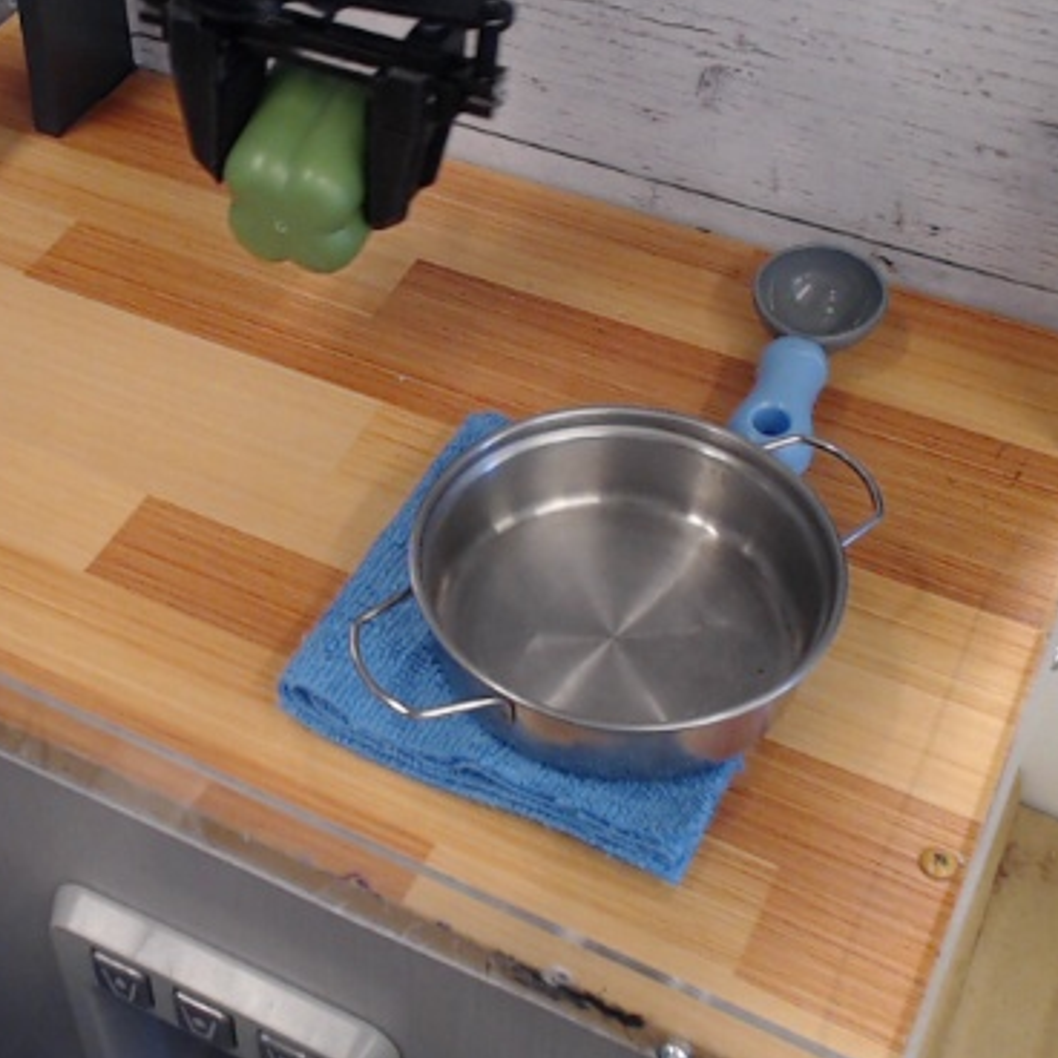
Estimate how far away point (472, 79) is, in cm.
43.8
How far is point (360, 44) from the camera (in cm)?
44.6
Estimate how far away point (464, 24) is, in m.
0.424
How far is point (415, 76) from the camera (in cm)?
43.3
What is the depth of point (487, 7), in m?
0.428
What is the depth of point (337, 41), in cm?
44.7
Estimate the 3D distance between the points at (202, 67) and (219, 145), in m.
0.027
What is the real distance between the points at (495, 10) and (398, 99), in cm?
3.3
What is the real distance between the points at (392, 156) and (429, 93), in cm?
2.2
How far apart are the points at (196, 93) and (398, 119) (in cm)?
5.9
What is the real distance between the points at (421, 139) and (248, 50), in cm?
6.3
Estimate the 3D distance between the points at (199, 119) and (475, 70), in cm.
8.1
